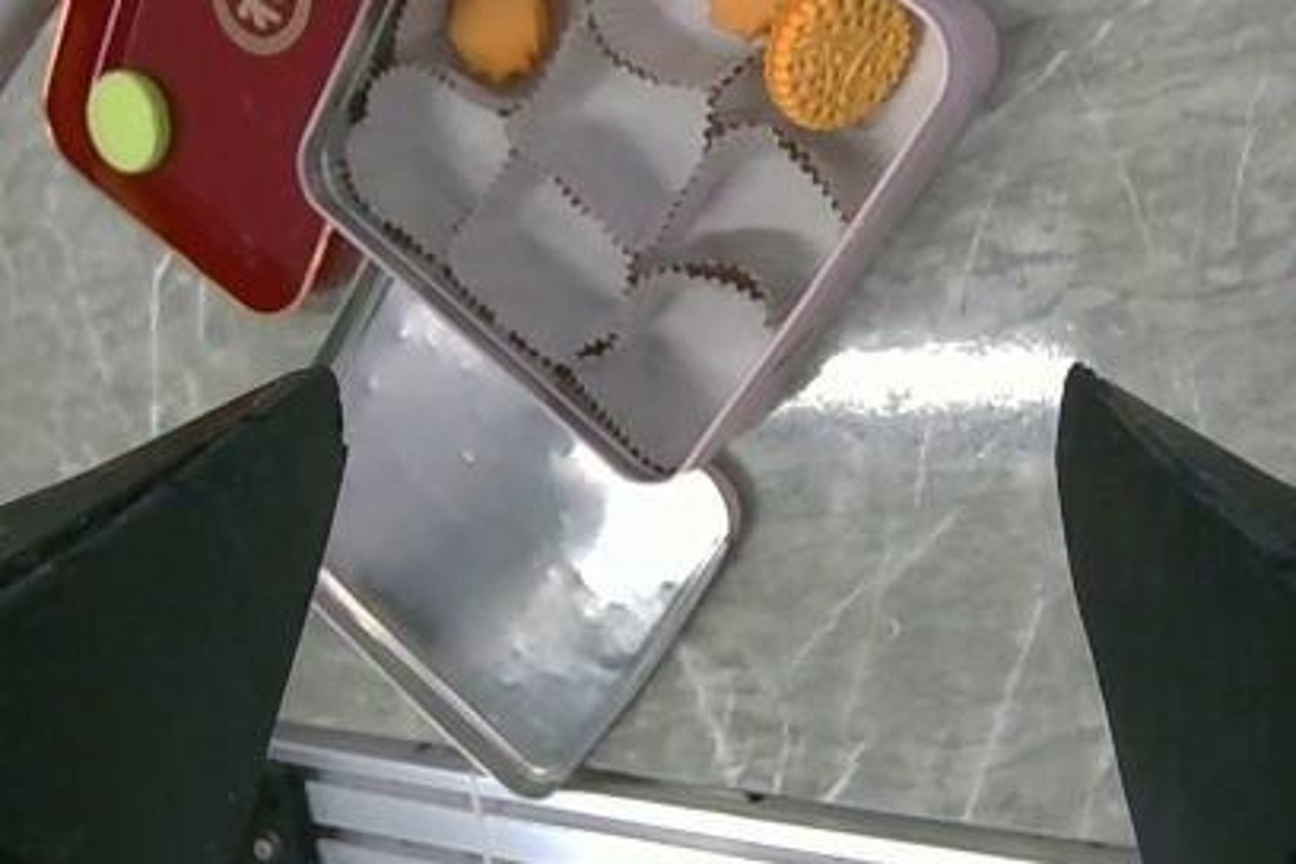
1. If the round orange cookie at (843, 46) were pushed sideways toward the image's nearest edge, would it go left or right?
Right
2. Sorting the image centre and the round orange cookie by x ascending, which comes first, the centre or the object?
The centre
